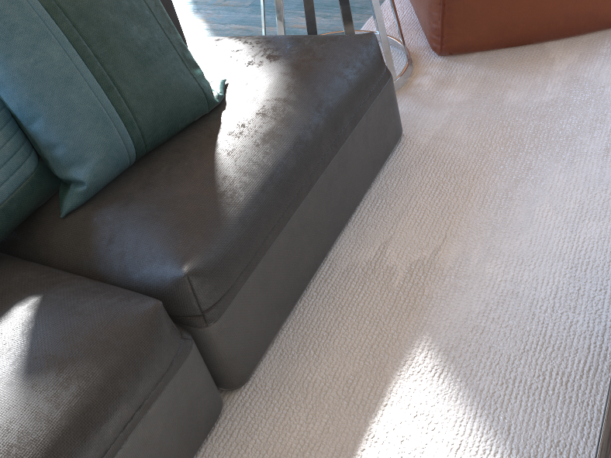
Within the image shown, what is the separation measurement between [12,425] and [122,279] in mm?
361

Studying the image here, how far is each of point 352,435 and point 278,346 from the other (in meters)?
0.30

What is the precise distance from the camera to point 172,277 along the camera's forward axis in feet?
4.27

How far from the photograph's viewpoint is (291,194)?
1546mm

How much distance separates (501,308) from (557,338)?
0.46ft

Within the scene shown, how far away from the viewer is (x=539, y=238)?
5.51 ft

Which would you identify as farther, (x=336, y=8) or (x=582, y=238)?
(x=336, y=8)

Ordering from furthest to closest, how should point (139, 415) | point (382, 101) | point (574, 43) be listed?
point (574, 43) > point (382, 101) > point (139, 415)

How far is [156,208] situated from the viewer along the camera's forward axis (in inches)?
55.4

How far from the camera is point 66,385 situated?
1130 millimetres

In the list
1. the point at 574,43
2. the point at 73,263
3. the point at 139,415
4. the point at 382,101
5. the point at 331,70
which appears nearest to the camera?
the point at 139,415

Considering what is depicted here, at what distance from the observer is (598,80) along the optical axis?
2161mm

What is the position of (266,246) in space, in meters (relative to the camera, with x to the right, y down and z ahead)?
(-0.08, 0.04, 1.49)

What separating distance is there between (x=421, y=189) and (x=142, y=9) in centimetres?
87

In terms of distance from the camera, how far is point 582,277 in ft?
5.12

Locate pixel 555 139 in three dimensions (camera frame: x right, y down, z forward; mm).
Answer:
(725, -259, 1976)

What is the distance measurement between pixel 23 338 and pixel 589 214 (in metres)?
1.33

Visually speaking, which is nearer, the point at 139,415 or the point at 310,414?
the point at 139,415

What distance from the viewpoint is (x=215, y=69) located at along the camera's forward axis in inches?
72.3

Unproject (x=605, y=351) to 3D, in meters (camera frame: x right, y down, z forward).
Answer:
(0.62, 0.25, 1.40)

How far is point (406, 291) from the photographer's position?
162cm

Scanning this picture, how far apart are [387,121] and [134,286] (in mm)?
950

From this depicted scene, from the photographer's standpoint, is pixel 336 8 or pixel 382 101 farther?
pixel 336 8
